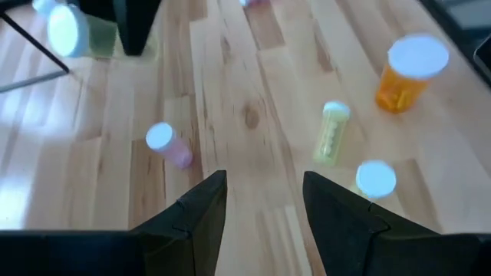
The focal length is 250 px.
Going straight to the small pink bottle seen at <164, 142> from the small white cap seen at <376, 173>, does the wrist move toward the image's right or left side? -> Left
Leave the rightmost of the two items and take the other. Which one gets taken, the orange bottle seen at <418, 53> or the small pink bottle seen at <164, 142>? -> The small pink bottle
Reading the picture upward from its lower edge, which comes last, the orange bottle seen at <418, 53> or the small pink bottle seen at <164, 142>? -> The orange bottle
